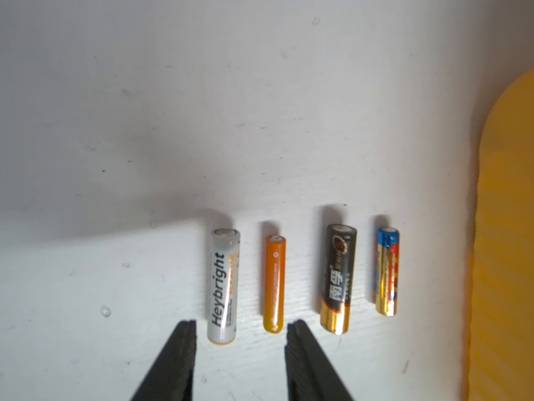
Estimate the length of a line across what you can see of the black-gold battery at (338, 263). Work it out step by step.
True size ≈ 5.0 cm
Opposite edges: (332, 332), (342, 224)
Size in the image = sqrt((342 - 332)^2 + (332 - 224)^2) = 108 px
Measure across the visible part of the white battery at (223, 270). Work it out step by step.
True size ≈ 5.0 cm
Opposite edges: (220, 344), (225, 228)
Size in the image = sqrt((225 - 220)^2 + (344 - 228)^2) = 116 px
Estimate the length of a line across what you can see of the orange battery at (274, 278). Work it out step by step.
True size ≈ 4.6 cm
Opposite edges: (273, 333), (275, 235)
Size in the image = sqrt((275 - 273)^2 + (333 - 235)^2) = 98 px
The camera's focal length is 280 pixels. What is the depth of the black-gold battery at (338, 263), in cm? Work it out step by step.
Depth = focal length * true size / size in the image = 280 * 5.0 / 108 = 13.0 cm
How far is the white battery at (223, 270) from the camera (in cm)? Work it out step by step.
Depth = focal length * true size / size in the image = 280 * 5.0 / 116 = 12.1 cm
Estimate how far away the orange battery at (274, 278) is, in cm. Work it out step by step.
Depth = focal length * true size / size in the image = 280 * 4.6 / 98 = 13.1 cm
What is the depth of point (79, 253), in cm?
12.6
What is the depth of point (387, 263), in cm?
14.2
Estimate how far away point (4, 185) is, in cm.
11.8
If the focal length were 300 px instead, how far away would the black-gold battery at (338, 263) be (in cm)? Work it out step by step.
Depth = focal length * true size / size in the image = 300 * 5.0 / 108 = 13.9 cm
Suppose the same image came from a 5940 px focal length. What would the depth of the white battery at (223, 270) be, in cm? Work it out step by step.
Depth = focal length * true size / size in the image = 5940 * 5.0 / 116 = 256.0 cm
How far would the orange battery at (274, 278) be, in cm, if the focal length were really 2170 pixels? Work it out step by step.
Depth = focal length * true size / size in the image = 2170 * 4.6 / 98 = 101.9 cm
